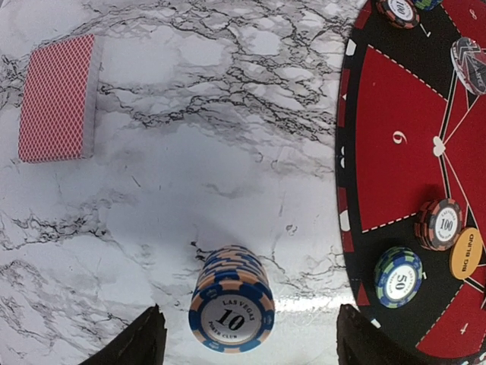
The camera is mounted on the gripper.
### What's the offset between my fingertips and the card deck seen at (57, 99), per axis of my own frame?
Left by 133 mm, up by 86 mm and forward by 87 mm

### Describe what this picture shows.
A gripper is over a marble-patterned surface with a stack of poker chips, a deck of cards, and part of a red and black poker mat holding more chips.

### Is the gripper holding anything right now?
No, it doesn't appear to be holding anything

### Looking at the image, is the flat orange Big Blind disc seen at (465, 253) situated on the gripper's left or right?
Right

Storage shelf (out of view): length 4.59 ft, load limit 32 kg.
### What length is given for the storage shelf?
4.59 ft

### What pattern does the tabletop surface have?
White marble with dark veins

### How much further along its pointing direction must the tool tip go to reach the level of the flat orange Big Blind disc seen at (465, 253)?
~67 mm

